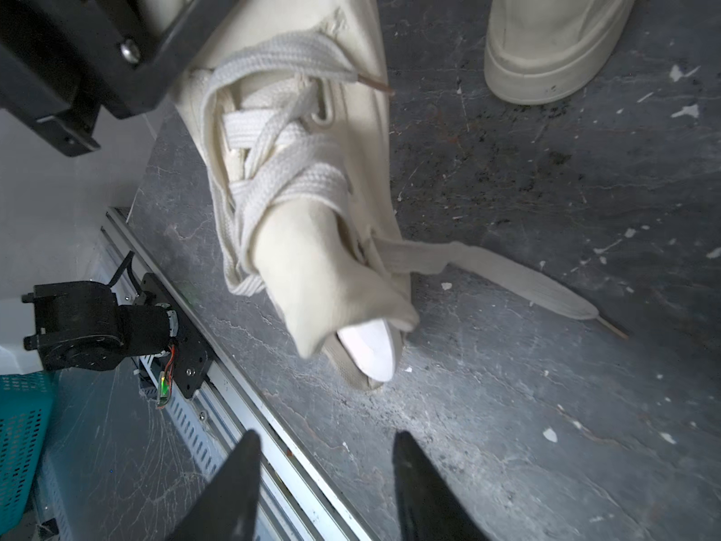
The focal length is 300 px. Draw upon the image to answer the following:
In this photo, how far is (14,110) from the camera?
3.53 inches

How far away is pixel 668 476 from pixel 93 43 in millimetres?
326

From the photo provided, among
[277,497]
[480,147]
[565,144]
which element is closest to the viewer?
[565,144]

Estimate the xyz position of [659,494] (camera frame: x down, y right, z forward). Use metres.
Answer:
(0.119, 0.169, 0.191)

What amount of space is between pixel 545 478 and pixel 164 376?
16.83 inches

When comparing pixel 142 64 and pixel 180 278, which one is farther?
pixel 180 278

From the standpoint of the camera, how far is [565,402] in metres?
0.21

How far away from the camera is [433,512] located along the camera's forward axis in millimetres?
64

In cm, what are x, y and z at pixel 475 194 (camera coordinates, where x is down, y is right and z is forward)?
(-5.7, 9.0, 25.1)

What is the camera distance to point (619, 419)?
20.1 centimetres

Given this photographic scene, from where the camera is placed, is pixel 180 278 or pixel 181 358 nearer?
pixel 181 358

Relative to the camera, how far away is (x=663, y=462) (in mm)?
191

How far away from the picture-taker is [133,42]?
8.9 cm

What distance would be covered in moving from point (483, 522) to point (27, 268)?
2.503ft

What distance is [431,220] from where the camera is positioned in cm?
26.5

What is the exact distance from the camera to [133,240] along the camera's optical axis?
486 millimetres

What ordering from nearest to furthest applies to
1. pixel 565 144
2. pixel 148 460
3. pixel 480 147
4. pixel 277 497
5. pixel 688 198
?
pixel 688 198 → pixel 565 144 → pixel 480 147 → pixel 277 497 → pixel 148 460

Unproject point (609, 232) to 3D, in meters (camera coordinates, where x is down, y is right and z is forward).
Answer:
(-0.023, 0.159, 0.213)

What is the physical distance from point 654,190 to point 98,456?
748 millimetres

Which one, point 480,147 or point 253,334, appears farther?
point 253,334

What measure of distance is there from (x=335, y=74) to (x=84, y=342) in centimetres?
35.1

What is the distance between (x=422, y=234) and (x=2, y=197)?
65.0 cm

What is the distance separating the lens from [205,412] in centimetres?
35.6
